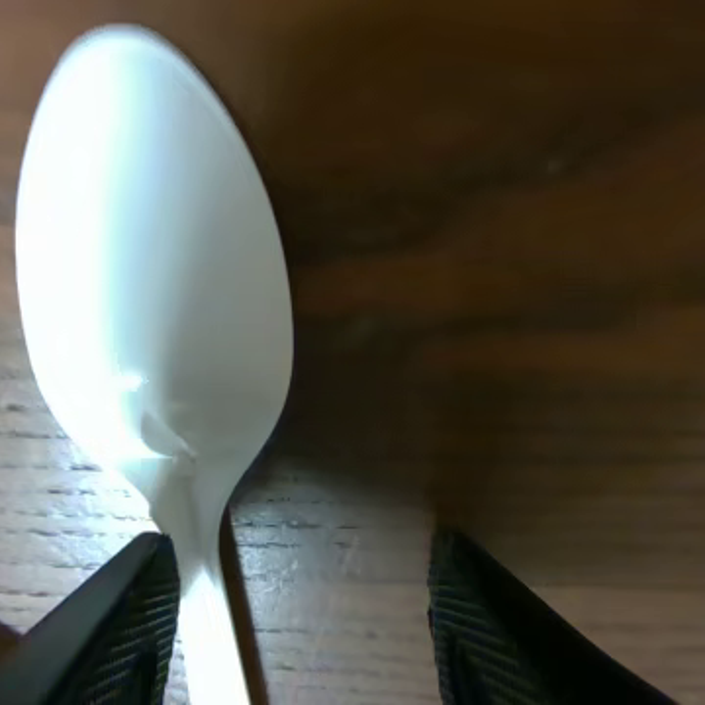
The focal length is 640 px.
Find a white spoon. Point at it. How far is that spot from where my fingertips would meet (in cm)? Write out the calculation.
Where the fingertips would meet: at (290, 583), depth ≈ 9.5 cm
White spoon: at (147, 237), depth ≈ 8.1 cm
Forward = object depth - fingertip depth = 8.1 - 9.5 = -1.4 cm
Right of the fingertips ≈ -1.8 cm
Down from the fingertips ≈ -4.9 cm
Straight-line distance = sqrt(forward^2 + right^2 + down^2) = sqrt((-1.4)^2 + (-1.8)^2 + (-4.9)^2) = 5.4 cm
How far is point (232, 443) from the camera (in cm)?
9.2
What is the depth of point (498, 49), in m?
0.075
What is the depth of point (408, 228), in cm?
8.3
